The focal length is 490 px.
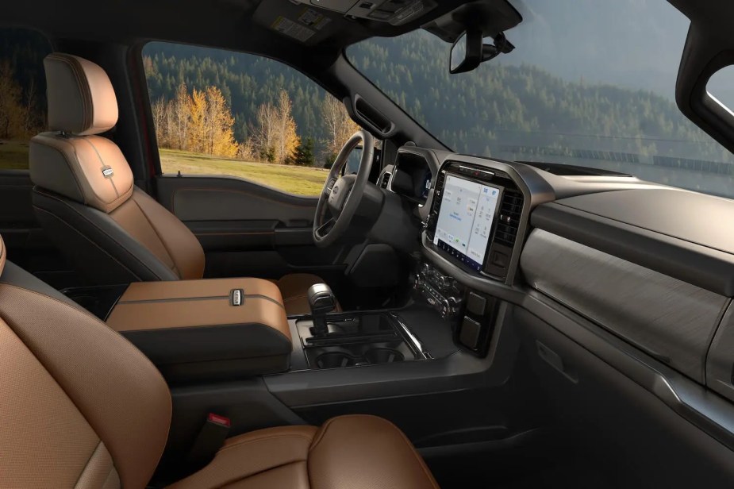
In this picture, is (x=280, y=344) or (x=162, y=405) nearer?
(x=162, y=405)

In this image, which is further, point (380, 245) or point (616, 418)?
point (380, 245)

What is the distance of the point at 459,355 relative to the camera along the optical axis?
1.59 m

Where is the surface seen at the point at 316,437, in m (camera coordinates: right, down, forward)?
(-0.12, 0.45, 1.15)

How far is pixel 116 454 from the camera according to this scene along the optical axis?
0.86 meters

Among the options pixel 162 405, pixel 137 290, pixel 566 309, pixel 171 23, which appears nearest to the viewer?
pixel 162 405

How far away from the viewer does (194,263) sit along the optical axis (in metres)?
2.19

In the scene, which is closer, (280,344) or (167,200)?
(280,344)

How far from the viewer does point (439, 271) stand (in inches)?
71.5

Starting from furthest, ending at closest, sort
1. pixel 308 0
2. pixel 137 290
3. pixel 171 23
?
pixel 171 23, pixel 308 0, pixel 137 290

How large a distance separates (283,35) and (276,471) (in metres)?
2.28

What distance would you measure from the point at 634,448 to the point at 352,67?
2229 mm

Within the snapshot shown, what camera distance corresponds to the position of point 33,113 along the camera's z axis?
105 inches

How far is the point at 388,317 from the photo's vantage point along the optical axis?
198 centimetres

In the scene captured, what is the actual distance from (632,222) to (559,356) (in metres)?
0.41

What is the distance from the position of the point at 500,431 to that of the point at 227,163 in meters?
2.32

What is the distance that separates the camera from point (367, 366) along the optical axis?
59.2 inches

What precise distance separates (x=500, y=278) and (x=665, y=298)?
1.79 feet

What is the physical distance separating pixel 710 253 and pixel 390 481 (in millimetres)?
725

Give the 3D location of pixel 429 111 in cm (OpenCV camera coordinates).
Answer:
(35, -73, 273)

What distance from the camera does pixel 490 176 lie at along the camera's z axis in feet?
4.95

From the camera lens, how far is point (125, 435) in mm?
884

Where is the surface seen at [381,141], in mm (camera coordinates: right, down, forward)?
(79, -570, 2742)
